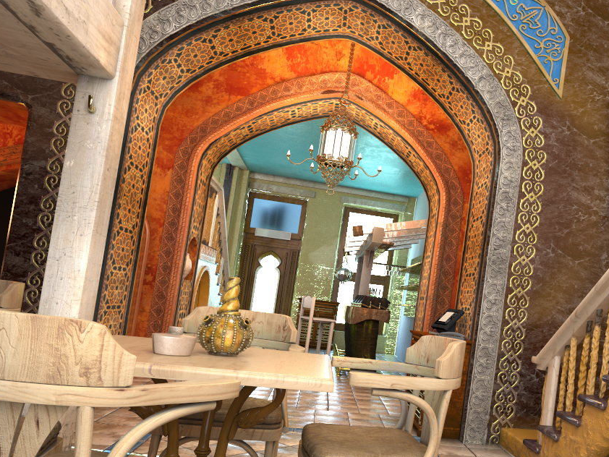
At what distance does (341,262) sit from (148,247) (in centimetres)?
841

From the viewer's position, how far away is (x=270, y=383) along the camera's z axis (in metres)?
2.28

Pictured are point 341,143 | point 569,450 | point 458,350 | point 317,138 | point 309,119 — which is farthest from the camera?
point 317,138

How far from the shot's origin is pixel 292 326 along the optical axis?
3.85 meters

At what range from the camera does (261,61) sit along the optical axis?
31.8ft

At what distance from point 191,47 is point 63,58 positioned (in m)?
2.96

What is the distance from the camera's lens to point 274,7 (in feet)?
21.9

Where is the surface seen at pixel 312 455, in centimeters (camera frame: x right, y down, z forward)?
(4, 94, 256)

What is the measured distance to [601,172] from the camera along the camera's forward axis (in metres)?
6.30

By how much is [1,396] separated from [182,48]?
554cm

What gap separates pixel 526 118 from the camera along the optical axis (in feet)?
20.9

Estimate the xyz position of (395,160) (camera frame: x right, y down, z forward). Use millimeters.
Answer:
(1881, -1479, 13390)

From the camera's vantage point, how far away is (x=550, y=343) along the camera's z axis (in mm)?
4978

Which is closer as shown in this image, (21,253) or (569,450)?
(569,450)

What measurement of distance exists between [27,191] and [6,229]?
442cm

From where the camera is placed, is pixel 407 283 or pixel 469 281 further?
pixel 407 283

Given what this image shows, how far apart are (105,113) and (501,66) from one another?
13.1ft

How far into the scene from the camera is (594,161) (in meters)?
6.32

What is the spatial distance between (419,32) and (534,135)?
161cm

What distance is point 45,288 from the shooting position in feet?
13.7

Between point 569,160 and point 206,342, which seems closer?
point 206,342

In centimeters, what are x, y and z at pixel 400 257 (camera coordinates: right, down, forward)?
(261, 77, 1721)

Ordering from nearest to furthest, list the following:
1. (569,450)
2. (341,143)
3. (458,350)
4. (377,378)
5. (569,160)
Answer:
(377,378) → (458,350) → (569,450) → (569,160) → (341,143)
